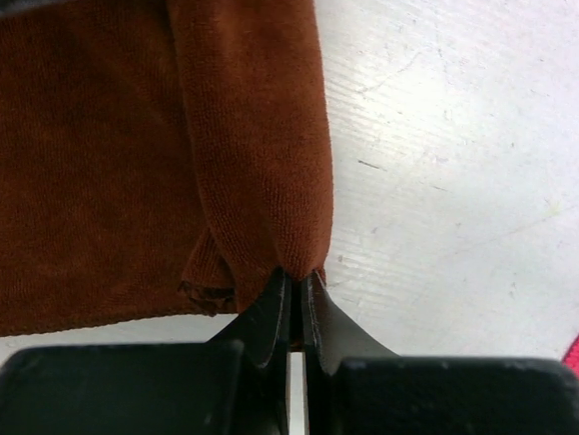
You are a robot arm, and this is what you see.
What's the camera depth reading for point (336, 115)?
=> Around 16.5 centimetres.
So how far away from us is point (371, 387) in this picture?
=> Approximately 3.1 centimetres.
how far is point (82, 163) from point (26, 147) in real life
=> Roughly 2.1 centimetres.
